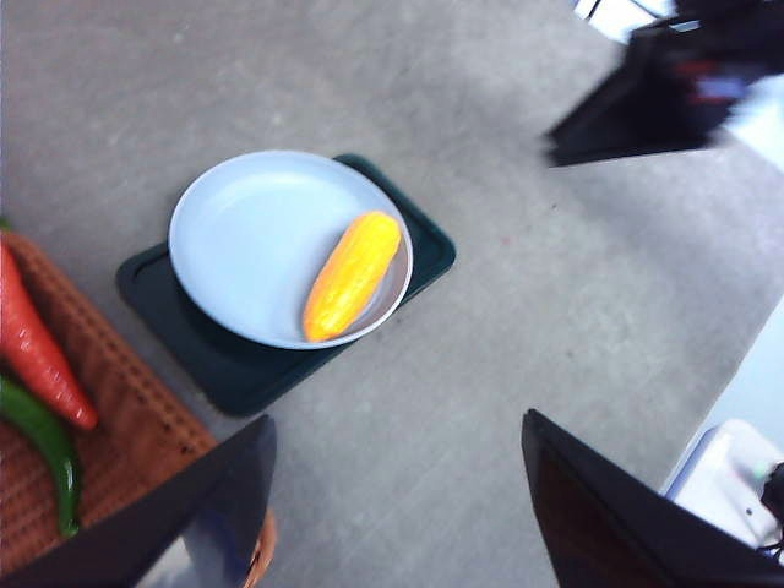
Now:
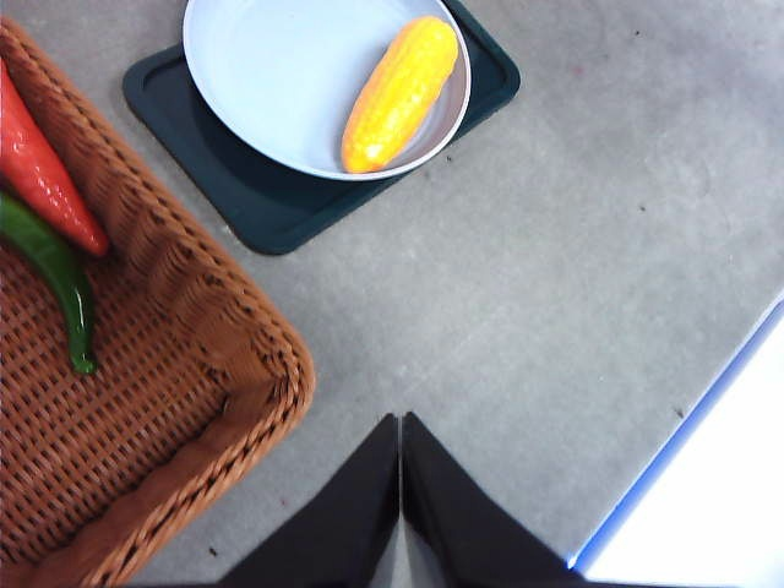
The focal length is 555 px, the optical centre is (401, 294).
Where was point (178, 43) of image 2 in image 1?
[164, 241]
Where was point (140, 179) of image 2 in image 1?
[128, 364]
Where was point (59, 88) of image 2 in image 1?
[62, 293]
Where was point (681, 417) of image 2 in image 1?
hidden
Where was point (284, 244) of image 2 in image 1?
[252, 406]
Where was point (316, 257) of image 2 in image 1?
[281, 417]
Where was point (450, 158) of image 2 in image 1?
[399, 320]
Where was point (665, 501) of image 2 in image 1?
out of view
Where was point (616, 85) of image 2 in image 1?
[539, 250]
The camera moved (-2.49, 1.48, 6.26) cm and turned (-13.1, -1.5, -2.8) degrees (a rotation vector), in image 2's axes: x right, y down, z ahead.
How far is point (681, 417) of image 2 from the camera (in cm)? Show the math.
Same point in image 1: hidden, so can't triangulate
Depth: about 40.3 cm
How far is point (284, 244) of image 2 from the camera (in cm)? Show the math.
Same point in image 1: (252, 406)
Lens distortion: small
With the camera's turn undone = (252, 406) rotated by (13.1, 1.5, 2.8) degrees = (268, 271)
Parallax in y = 271 - 244 = 27 px
Pixels from centre = 271 - 294 = -23 px
Depth = (focal length * move down - pixels from centre * move ahead) / parallax = (555 * 1.48 - (-23) * 6.26) / 27 = (821.4 - (-143.98)) / 27 = 965.38 / 27 = 35.8 cm
